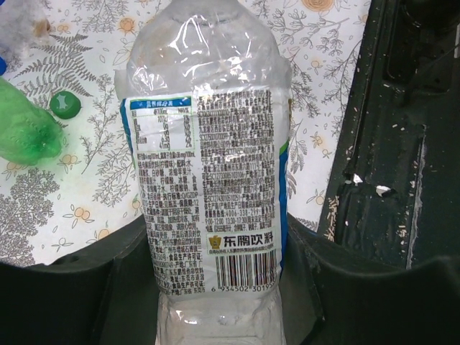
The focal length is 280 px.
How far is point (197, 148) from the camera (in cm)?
8.8
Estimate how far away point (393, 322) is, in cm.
4.5
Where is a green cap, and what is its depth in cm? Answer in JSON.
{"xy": [65, 104], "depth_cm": 30.4}
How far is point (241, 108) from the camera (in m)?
0.086
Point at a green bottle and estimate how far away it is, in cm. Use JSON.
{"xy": [31, 134], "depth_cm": 25.6}
